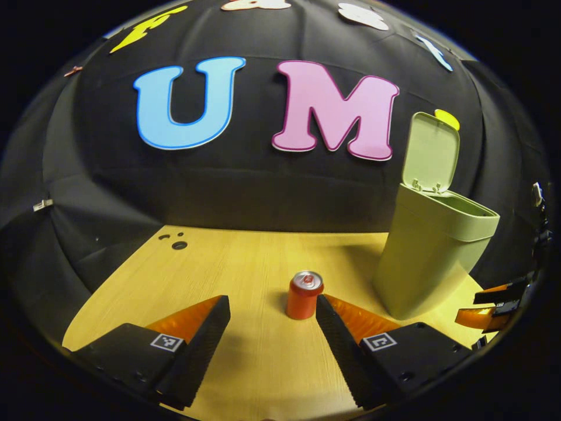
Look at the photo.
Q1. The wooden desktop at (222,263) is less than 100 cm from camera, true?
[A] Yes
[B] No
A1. A

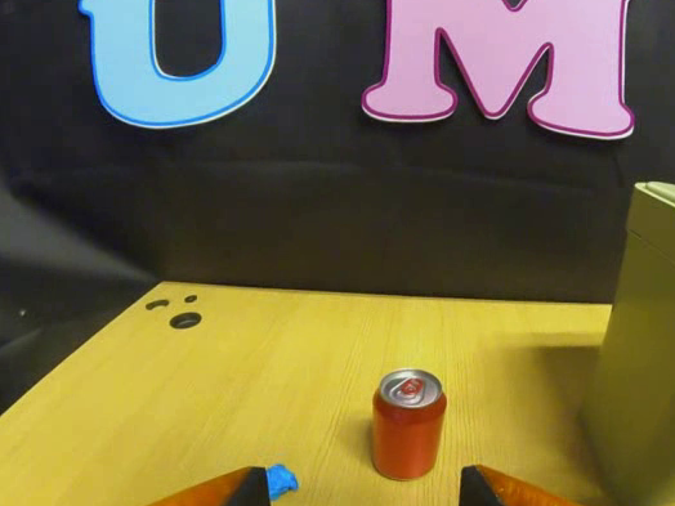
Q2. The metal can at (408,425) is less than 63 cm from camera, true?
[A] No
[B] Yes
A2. B

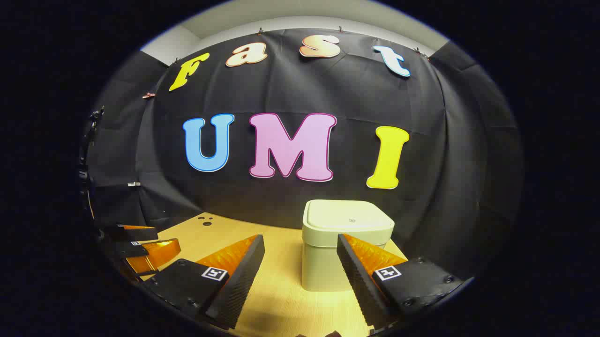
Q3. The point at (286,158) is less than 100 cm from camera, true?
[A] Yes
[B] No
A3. A

